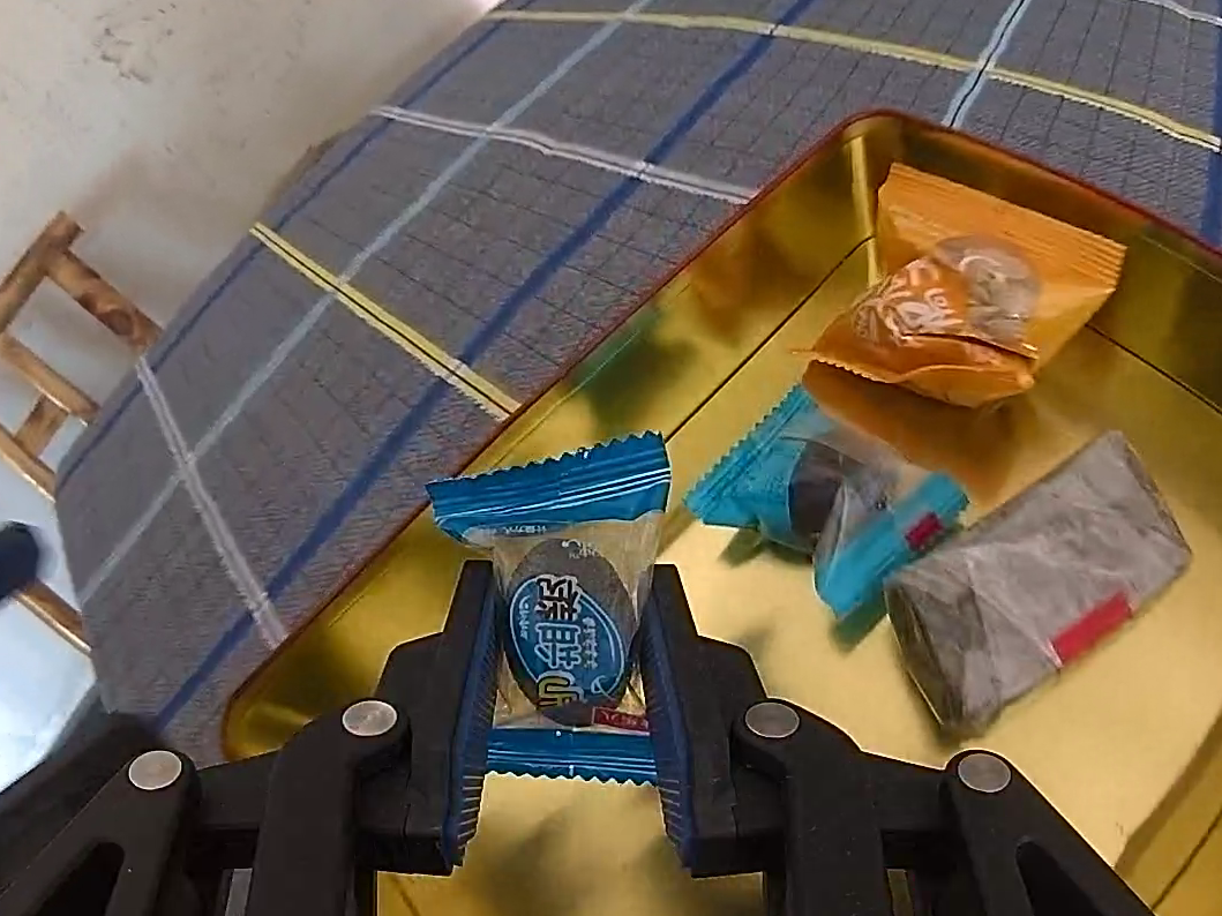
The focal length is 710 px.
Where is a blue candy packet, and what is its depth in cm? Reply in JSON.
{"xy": [564, 531], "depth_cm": 11.8}
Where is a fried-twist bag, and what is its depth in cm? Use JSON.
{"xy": [988, 286], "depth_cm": 13.8}
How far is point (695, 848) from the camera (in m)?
0.065
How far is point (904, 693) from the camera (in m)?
0.135
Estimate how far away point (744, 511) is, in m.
0.157
